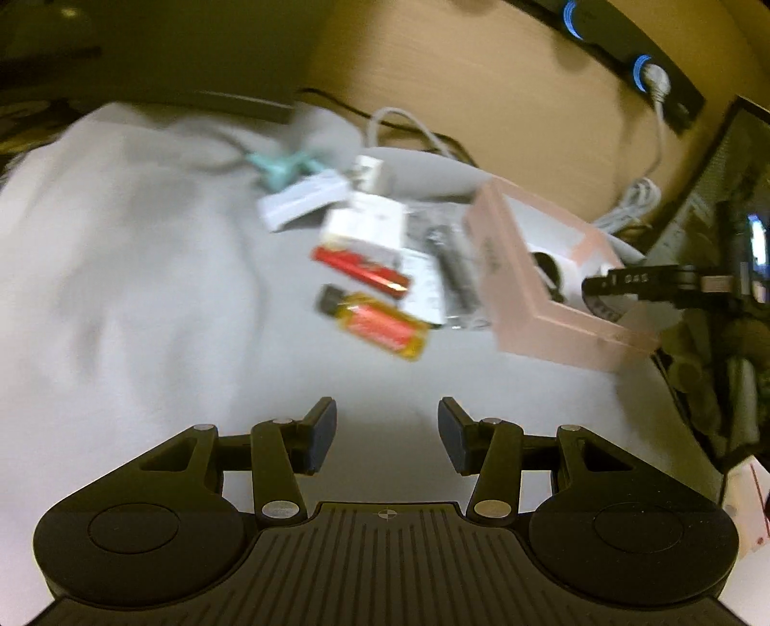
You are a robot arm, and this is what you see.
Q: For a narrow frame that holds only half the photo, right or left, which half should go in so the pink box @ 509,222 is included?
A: Right.
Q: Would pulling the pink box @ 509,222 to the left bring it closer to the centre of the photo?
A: Yes.
